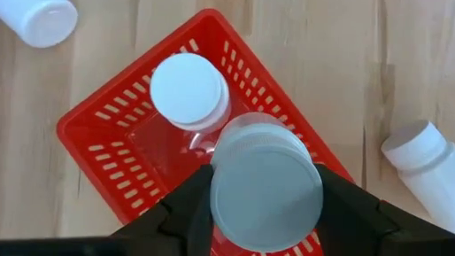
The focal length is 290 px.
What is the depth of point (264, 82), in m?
0.163
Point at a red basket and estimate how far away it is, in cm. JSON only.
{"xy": [133, 155], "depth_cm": 20.5}
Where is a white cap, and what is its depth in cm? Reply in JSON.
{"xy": [416, 143], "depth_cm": 18.0}
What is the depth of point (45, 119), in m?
0.213
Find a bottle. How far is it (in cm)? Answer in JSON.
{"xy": [446, 184], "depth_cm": 17.8}
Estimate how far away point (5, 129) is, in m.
0.212
